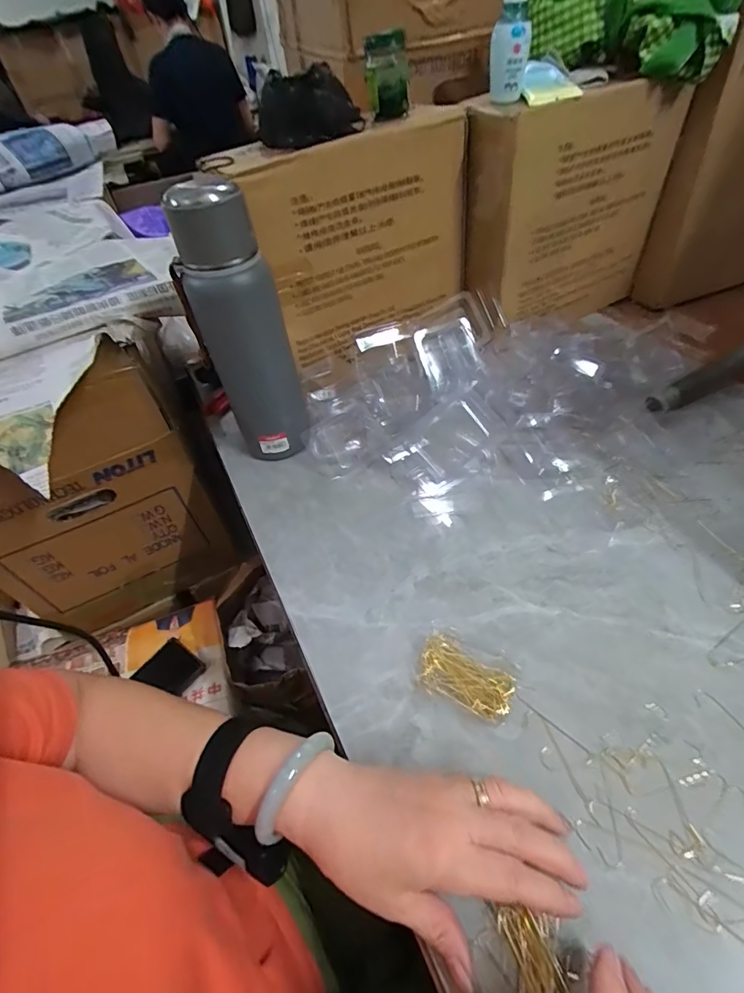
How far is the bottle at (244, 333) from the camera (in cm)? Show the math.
Edges: (190, 178), (288, 457)
True span: about 30.5 cm
Apparent span = sqrt((288 - 190)^2 + (457 - 178)^2) = 296 px
Focal length: about 460 px
Distance = focal length * true span / apparent span = 460 * 30.5 / 296 = 47.4 cm
